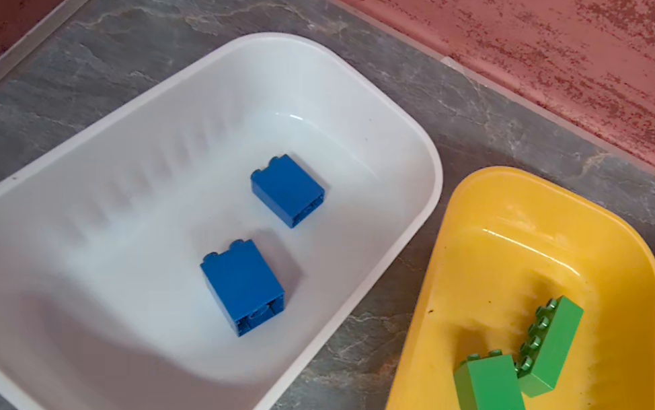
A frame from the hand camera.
Question: What distance is there between the surface at (437,347) and the surface at (183,378), in inches?
Answer: Around 6.1 inches.

Question: Let me know the depth of the surface at (571,165). Measure in inches.
Answer: Around 15.5 inches.

Question: With the surface at (526,363) as zero, what's the depth of the surface at (382,217), in inches?
Answer: Around 2.9 inches.

Question: Would you say the surface at (165,130) lies more than 30 inches from where the camera is?
Answer: No.

Question: Find the depth of the surface at (437,347). Measure in inches.
Answer: Around 11.8 inches.

